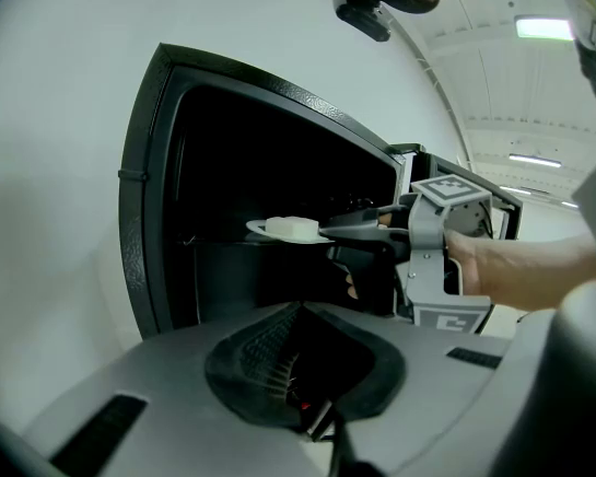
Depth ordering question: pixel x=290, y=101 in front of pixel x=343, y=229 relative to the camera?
yes

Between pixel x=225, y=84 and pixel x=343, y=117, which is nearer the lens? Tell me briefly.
Between pixel x=343, y=117 and pixel x=225, y=84, the one that comes first in depth is pixel x=225, y=84.

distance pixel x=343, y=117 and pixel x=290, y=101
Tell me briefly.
The distance of pixel x=343, y=117 from pixel x=290, y=101 is about 7.0 cm.

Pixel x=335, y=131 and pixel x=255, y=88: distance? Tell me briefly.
The straight-line distance between pixel x=335, y=131 and pixel x=255, y=88 is 9.5 cm.

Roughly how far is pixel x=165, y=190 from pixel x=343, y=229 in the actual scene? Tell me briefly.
Pixel x=165, y=190 and pixel x=343, y=229 are 17.7 cm apart.

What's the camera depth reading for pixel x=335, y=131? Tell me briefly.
From the lens, pixel x=335, y=131 is about 15.9 cm away.

